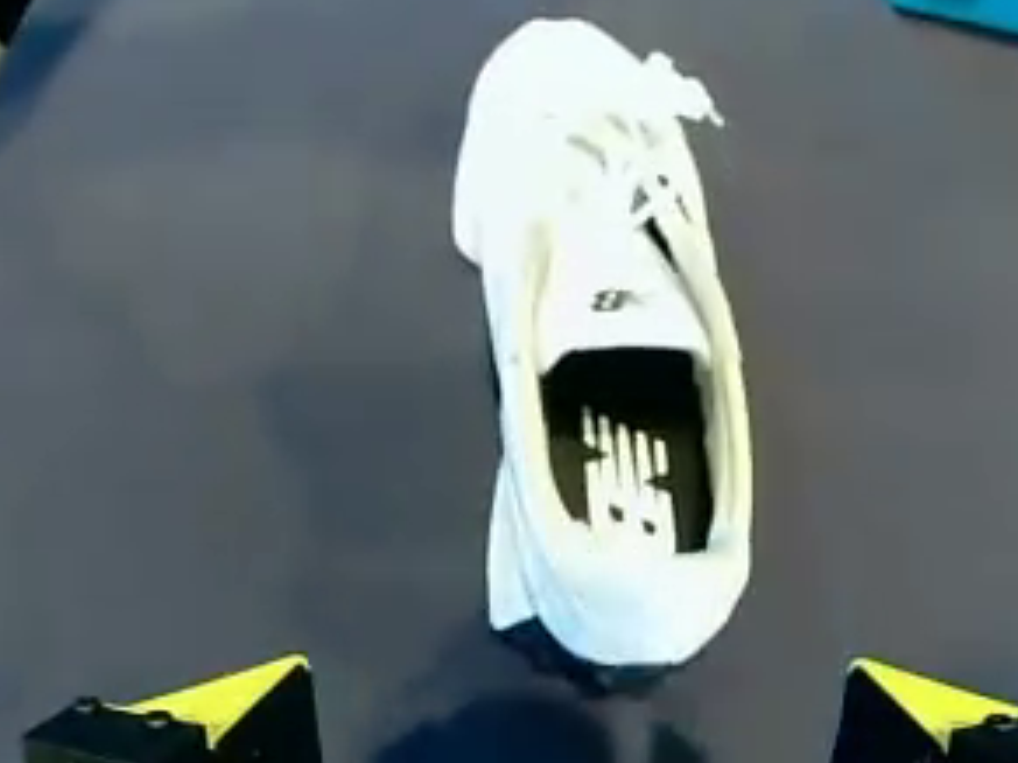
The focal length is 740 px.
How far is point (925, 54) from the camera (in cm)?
40.9
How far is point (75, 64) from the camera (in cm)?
36.9
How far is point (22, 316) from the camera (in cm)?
30.7
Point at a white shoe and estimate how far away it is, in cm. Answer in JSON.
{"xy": [620, 491], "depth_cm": 26.3}
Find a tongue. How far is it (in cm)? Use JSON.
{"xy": [613, 295], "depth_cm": 22.1}
